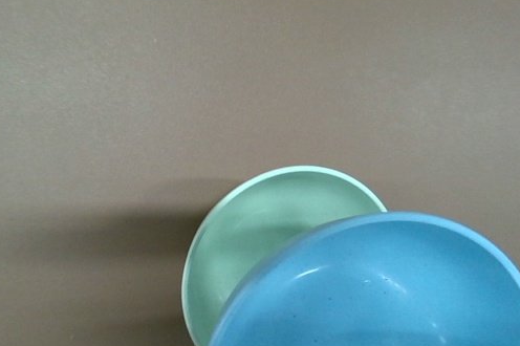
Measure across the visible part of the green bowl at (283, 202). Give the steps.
Actual size ≈ 11.7 cm
Edges: (181, 299), (343, 173)
Apparent size = √((343 - 181)² + (299 - 173)²) = 205 px
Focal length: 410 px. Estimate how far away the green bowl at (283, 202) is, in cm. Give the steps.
Depth = focal length × actual size / apparent size = 410 × 11.7 / 205 = 23.4 cm
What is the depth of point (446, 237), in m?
0.14
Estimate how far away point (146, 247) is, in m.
0.26
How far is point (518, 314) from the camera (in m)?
0.14
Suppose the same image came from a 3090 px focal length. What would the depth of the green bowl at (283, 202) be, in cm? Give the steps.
Depth = focal length × actual size / apparent size = 3090 × 11.7 / 205 = 176.4 cm
